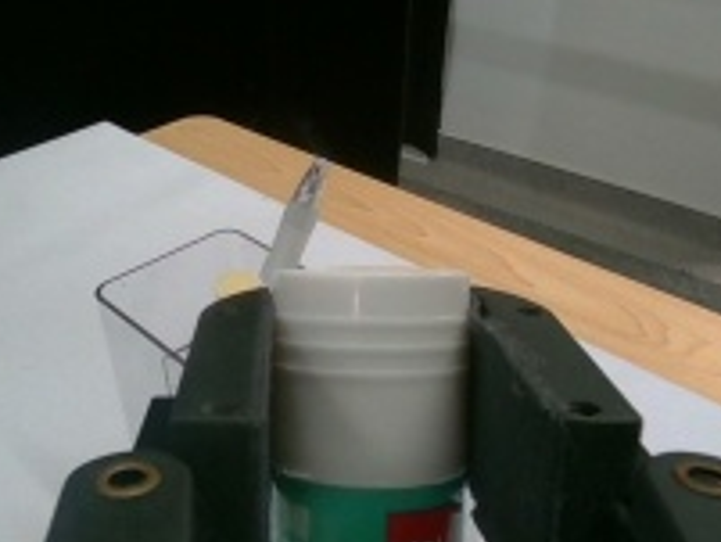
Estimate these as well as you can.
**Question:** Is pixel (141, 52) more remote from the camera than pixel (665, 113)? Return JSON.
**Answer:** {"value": false}

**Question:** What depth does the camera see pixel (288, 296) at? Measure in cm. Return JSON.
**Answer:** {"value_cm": 10}

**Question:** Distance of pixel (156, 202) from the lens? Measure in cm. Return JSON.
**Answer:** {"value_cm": 52}

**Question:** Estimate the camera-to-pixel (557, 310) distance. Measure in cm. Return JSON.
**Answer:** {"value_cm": 45}

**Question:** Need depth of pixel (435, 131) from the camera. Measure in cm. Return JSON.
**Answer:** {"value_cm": 202}

